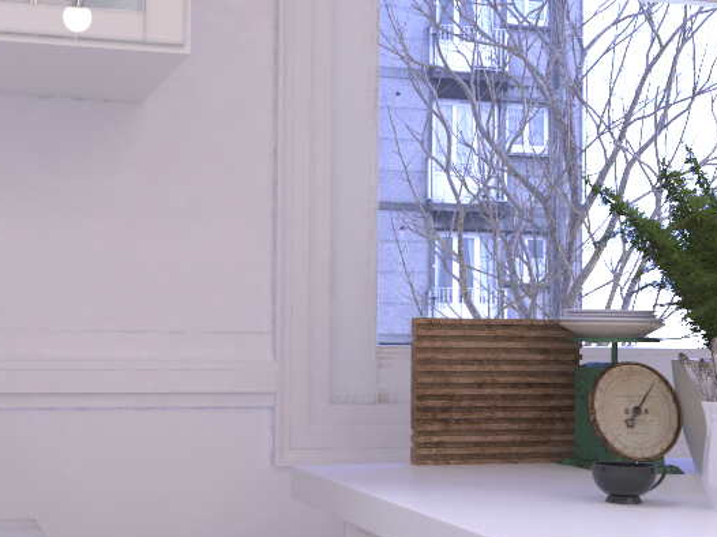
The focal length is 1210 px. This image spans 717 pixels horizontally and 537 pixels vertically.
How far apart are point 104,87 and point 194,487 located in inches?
28.2

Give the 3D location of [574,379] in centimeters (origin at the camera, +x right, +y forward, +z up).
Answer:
(35, 201, -18)

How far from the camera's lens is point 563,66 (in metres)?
4.30

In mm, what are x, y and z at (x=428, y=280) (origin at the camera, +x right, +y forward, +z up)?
(338, 5951, -57)

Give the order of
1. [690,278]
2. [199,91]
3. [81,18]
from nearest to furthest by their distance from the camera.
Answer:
1. [81,18]
2. [690,278]
3. [199,91]

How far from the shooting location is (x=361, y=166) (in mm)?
2304

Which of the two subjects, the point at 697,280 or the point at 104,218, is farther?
the point at 104,218

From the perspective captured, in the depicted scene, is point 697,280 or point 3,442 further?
point 3,442

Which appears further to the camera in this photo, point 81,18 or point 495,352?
point 495,352

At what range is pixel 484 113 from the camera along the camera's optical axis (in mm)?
6101

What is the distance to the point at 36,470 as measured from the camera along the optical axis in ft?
6.66

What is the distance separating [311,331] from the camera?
2212 millimetres

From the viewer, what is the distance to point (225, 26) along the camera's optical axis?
2186 mm

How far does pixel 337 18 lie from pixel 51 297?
2.49 ft

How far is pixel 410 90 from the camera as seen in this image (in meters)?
5.97

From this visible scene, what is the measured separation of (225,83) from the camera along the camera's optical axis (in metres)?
2.18

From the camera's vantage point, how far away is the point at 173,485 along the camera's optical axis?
2.11 m

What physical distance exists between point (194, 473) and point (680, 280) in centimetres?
89

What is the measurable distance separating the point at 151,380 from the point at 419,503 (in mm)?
737

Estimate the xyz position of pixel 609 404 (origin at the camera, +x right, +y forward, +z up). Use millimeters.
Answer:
(384, 1899, -209)

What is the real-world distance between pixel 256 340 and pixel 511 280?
7.62ft

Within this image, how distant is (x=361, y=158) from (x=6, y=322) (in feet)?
2.41

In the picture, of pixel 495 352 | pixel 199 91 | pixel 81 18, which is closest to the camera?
pixel 81 18
